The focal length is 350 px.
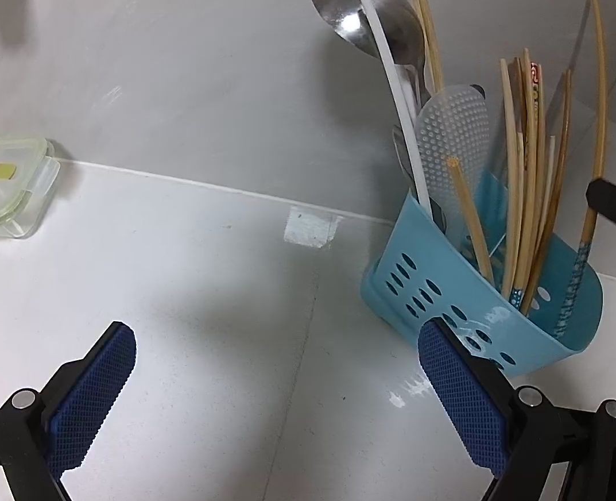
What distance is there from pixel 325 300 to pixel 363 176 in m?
0.117

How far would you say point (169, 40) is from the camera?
222 mm

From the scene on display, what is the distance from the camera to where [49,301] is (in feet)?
0.887

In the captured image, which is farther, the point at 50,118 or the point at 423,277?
the point at 50,118

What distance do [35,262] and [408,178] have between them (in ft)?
1.167

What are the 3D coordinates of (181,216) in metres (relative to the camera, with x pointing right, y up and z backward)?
(-0.128, 0.033, -0.340)

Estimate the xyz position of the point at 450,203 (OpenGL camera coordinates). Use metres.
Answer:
(0.093, 0.029, -0.214)

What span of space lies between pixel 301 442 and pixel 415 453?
94mm

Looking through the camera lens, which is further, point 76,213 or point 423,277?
point 76,213

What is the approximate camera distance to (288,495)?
0.718ft

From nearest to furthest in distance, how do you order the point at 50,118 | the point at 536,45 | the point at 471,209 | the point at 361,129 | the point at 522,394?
the point at 522,394
the point at 471,209
the point at 536,45
the point at 361,129
the point at 50,118

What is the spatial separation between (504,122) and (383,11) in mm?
156

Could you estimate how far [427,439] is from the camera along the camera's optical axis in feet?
0.823

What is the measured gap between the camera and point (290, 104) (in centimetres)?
26.3

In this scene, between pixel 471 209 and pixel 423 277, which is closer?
pixel 471 209

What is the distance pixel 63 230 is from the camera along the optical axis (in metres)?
0.313

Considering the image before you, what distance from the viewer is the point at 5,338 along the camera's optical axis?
9.48 inches

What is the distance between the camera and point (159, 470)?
215 mm

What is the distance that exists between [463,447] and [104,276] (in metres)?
0.358

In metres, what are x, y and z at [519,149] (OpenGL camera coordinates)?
(0.139, 0.063, -0.194)

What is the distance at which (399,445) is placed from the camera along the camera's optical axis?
247mm

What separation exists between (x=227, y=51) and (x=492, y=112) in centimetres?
20.7

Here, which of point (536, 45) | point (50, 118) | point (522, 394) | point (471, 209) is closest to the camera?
point (522, 394)
